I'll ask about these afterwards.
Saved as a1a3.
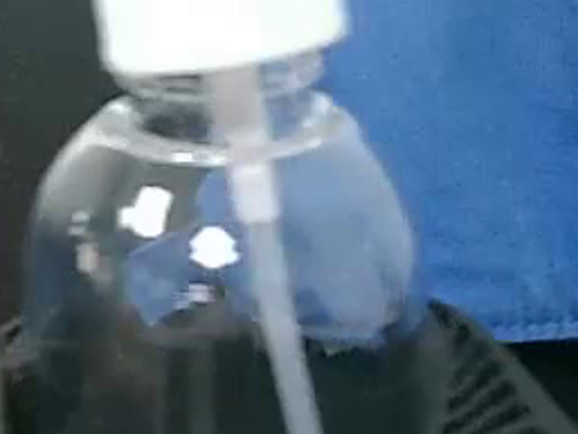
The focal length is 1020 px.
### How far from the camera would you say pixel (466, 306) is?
around 206 mm

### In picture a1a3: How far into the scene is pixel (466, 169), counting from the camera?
around 205 mm

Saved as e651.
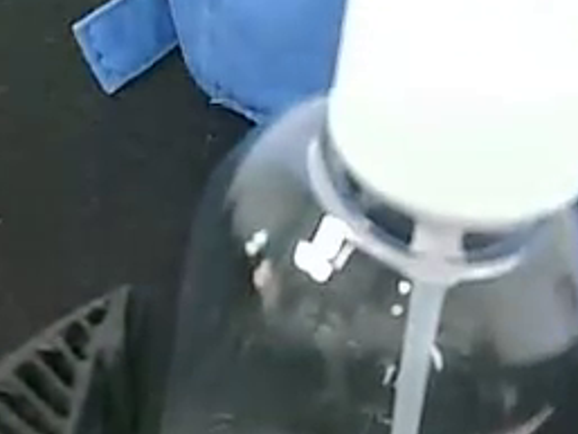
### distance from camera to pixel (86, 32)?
around 215 mm

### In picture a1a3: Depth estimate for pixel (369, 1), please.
around 206 mm

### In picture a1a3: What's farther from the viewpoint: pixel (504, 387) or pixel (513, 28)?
pixel (513, 28)

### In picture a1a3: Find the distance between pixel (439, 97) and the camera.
around 205 mm

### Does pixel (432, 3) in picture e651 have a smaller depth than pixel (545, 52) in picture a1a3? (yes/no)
yes

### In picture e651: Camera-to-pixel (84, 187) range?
around 202 mm

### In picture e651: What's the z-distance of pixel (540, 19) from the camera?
around 88 mm

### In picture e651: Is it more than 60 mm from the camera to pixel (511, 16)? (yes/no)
yes

